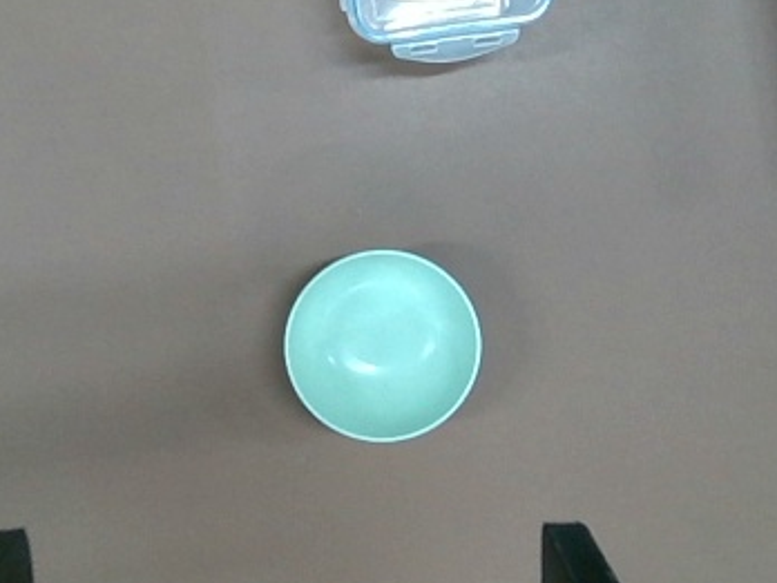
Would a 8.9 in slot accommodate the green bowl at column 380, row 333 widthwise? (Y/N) Y
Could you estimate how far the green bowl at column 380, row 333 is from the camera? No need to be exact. 0.64 m
